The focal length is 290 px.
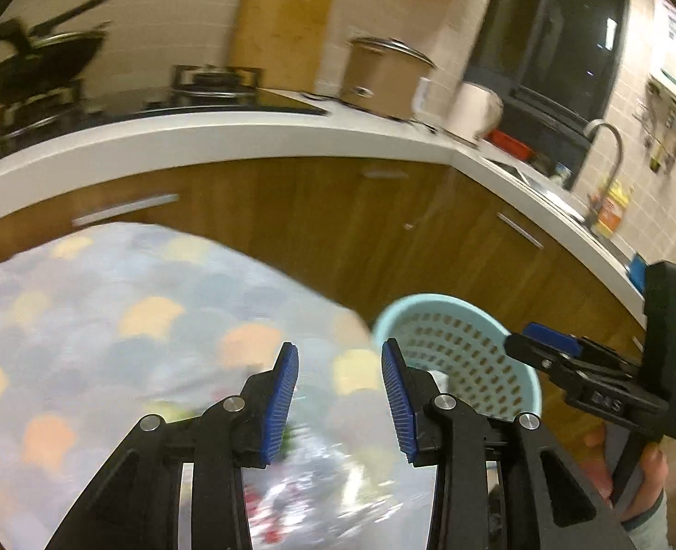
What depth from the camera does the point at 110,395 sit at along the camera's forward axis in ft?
0.469

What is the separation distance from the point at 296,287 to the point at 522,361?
0.213 metres

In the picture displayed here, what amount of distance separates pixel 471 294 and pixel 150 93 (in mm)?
936

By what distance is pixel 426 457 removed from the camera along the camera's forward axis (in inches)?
2.49

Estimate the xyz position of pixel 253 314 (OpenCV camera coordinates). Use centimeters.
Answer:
(-7.3, 3.4, 24.0)

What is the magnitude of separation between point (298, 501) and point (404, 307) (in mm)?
291

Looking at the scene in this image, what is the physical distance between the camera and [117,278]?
21.3 cm

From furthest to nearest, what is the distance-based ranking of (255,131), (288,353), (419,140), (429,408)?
(419,140), (255,131), (288,353), (429,408)

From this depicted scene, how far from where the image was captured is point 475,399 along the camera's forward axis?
0.426 meters

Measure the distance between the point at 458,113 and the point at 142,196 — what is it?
1.003 meters

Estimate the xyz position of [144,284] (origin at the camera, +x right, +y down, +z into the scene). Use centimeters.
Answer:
(-17.9, 0.8, 22.1)

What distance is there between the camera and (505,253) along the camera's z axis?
653 millimetres

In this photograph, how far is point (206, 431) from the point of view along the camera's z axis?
2.45 inches

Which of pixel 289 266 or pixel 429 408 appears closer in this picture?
pixel 429 408

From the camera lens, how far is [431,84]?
0.985 metres

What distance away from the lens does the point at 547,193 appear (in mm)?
854

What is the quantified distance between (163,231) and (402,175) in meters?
0.525

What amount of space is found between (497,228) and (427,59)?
52.5 centimetres

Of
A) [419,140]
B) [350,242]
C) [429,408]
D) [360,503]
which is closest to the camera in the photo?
[429,408]

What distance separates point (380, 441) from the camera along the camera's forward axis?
187 mm

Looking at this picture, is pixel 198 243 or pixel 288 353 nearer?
pixel 288 353

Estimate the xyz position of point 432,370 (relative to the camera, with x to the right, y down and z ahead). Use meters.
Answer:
(0.177, 0.178, 0.495)
